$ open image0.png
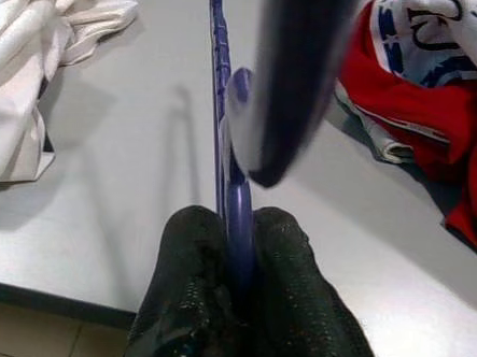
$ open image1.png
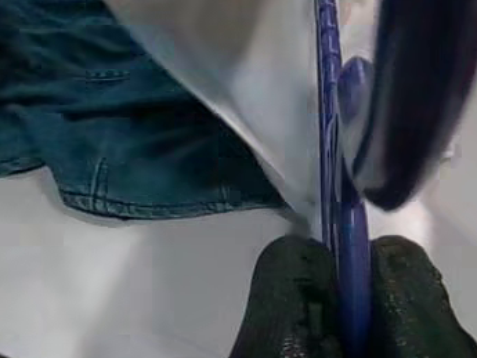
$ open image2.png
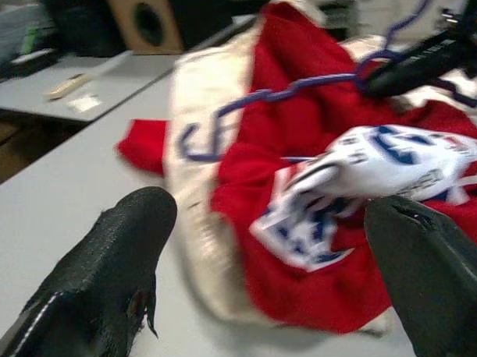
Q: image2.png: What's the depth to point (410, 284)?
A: Maybe 7.6 cm.
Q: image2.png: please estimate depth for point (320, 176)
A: I'd estimate 19.6 cm.
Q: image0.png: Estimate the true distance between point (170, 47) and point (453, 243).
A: Around 26.1 cm, point to point.
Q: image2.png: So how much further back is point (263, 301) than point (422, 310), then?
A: It's 11.6 cm farther away.
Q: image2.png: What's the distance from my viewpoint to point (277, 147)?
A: Roughly 27.7 cm from the viewpoint.
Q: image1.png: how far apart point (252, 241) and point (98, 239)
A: It's about 7.9 cm.
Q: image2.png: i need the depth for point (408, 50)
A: Estimated at 26.3 cm.
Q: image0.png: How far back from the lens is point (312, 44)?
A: I'd say 5.6 cm.
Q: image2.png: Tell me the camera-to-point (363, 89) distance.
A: Roughly 27.4 cm.
